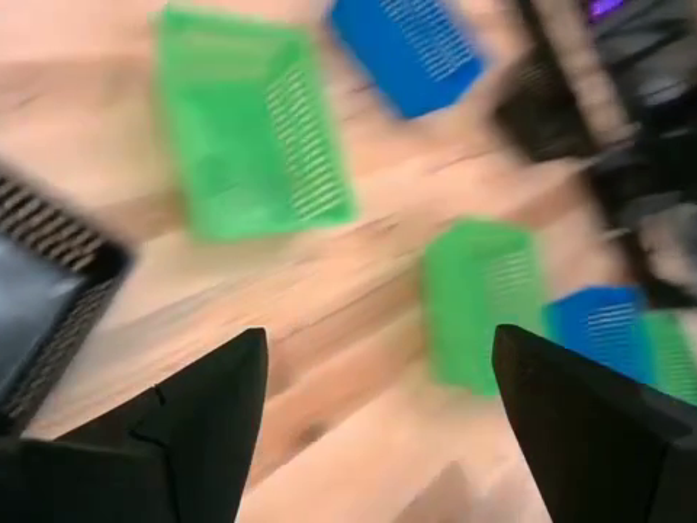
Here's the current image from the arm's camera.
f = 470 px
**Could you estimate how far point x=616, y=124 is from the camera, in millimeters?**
It's 729 millimeters away.

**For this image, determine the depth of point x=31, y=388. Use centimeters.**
Point x=31, y=388 sits about 24.6 centimeters away.

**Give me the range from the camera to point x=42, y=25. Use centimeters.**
Roughly 29.4 centimeters.

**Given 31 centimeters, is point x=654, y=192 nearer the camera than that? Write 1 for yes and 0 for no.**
0

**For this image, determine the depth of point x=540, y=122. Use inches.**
Somewhere near 23.1 inches.

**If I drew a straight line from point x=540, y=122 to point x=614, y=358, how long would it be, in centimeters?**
The distance is about 29.2 centimeters.

